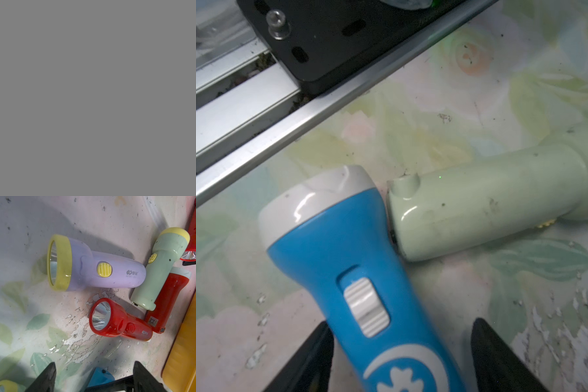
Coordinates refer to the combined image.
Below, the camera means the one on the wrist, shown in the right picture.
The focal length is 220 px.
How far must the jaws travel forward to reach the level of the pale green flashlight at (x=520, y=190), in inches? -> ~1.1 in
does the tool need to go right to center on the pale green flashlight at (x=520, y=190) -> yep
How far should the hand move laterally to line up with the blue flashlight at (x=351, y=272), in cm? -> 1.7 cm to the left
